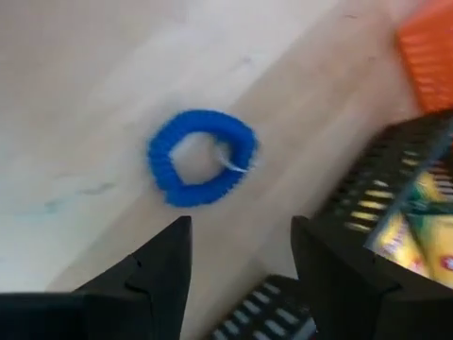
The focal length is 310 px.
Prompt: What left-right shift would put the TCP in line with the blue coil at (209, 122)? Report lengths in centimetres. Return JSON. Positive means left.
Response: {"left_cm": 1.2}

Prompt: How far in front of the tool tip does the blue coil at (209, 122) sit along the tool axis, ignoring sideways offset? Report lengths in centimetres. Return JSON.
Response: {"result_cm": 4.3}

